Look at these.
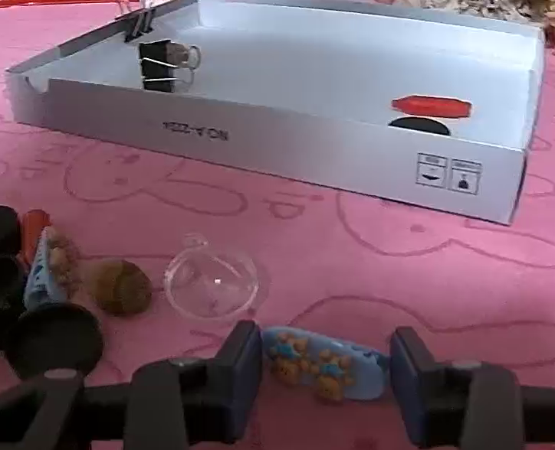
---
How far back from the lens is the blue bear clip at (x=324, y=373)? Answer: Around 14.8 centimetres.
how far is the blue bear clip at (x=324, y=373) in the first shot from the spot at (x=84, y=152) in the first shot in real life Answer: Around 20.6 centimetres.
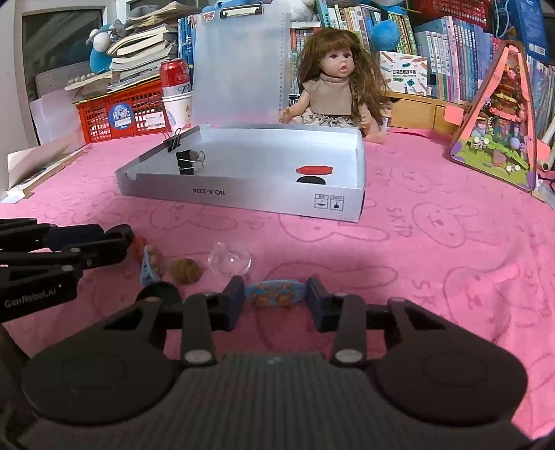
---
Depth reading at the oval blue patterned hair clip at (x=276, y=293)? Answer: Around 14.8 centimetres.
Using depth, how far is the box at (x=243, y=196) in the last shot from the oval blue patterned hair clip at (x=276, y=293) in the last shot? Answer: Around 12.7 centimetres.
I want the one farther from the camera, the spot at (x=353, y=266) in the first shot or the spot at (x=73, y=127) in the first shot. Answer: The spot at (x=73, y=127) in the first shot.
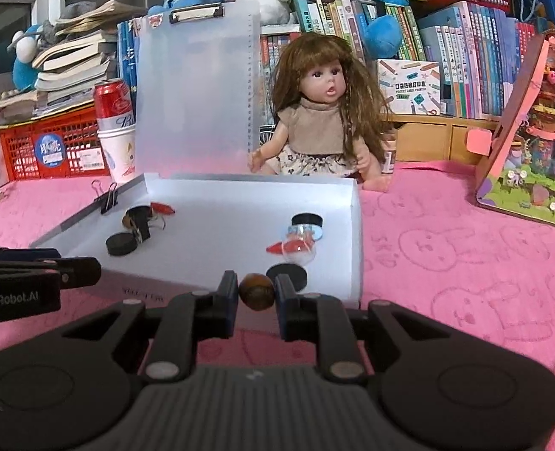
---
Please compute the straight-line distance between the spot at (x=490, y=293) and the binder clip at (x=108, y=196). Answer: Around 42.5 centimetres.
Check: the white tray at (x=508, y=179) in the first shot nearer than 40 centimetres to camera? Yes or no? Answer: Yes.
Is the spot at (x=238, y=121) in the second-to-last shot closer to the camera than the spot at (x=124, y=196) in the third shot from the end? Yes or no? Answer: No.
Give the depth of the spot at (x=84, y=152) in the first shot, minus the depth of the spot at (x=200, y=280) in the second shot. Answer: 11.6 centimetres.
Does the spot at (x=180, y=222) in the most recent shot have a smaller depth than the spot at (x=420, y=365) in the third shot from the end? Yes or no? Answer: No.
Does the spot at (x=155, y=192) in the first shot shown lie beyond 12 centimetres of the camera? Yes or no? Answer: Yes.
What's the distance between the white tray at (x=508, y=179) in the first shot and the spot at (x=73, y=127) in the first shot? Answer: Around 23.5 centimetres.
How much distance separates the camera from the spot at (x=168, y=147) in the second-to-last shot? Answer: Around 39.1 centimetres.
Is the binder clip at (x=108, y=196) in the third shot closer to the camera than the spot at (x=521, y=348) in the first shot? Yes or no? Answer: No.
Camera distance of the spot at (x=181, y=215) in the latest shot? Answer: Around 36.8 centimetres.
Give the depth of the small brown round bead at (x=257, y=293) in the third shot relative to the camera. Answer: Around 14.3 centimetres.
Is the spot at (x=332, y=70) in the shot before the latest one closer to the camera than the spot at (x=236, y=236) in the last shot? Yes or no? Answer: No.
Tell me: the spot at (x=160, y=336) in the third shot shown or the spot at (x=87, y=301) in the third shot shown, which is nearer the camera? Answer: The spot at (x=160, y=336) in the third shot shown.
